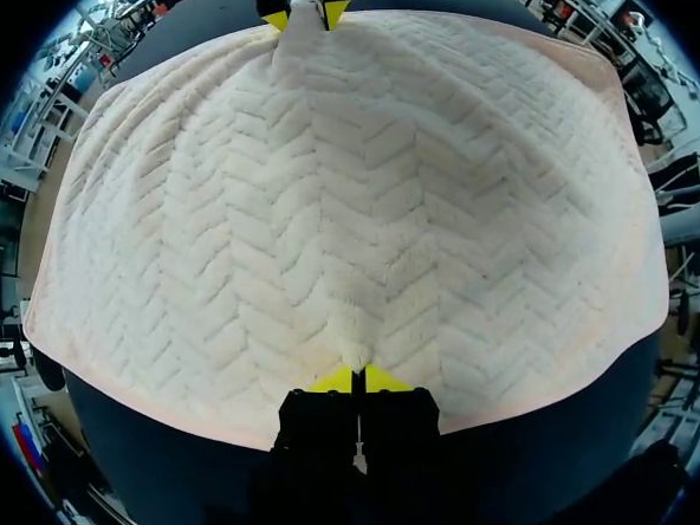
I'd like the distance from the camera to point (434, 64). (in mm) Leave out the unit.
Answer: 123
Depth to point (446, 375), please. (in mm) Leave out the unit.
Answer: 107
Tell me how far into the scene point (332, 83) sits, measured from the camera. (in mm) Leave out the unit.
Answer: 121
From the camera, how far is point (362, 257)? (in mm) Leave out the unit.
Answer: 112
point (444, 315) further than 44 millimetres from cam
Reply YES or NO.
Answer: YES
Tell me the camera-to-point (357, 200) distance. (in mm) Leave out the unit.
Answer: 114
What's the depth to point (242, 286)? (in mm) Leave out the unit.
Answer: 112
